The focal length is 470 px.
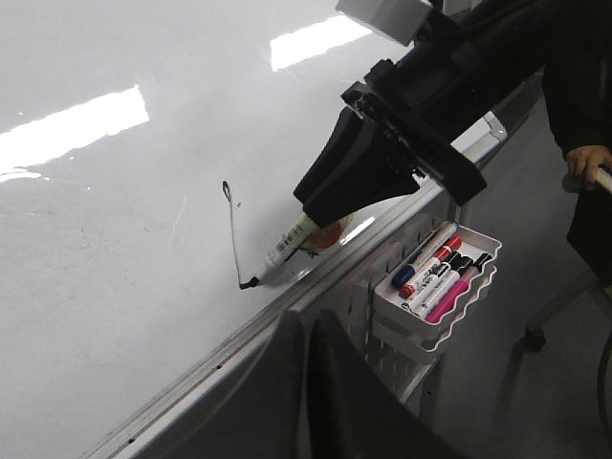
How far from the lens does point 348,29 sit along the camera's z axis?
1.675 ft

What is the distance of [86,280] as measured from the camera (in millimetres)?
278

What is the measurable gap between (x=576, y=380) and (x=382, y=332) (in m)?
1.090

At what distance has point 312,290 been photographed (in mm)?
353

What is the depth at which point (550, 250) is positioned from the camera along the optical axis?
172.2 cm

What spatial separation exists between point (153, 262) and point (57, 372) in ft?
0.262

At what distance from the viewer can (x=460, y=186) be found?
258mm

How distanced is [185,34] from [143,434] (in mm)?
295

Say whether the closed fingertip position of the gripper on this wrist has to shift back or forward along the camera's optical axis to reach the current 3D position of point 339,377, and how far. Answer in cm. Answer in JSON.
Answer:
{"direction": "back", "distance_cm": 3.5}

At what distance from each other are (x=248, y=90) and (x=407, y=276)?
1.043 feet

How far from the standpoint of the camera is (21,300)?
258mm

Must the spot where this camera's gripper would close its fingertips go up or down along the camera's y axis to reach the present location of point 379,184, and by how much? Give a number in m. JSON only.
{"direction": "up", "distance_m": 0.050}

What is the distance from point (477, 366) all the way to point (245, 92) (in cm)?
122.9

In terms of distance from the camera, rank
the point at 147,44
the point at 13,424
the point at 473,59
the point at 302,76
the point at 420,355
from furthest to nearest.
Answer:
the point at 420,355 → the point at 302,76 → the point at 147,44 → the point at 473,59 → the point at 13,424

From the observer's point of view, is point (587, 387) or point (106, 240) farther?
point (587, 387)

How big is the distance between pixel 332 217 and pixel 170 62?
18.1 cm

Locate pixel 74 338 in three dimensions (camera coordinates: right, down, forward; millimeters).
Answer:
(-129, 71, 264)

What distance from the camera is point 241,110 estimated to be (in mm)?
389

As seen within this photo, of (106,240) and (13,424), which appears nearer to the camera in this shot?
(13,424)

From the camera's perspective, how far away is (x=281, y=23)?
456 millimetres

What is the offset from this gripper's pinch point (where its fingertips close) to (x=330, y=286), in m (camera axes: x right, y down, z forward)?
(0.019, 0.025, 0.244)

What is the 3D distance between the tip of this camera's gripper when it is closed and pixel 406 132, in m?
0.193

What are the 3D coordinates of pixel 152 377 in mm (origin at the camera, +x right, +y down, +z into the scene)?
(-90, 97, 277)

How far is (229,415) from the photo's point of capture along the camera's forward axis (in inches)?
2.75

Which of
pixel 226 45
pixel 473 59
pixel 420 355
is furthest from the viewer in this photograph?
pixel 420 355

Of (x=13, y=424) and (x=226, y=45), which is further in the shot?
(x=226, y=45)

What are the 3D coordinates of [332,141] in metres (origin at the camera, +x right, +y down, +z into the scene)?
(0.017, -0.046, 0.313)
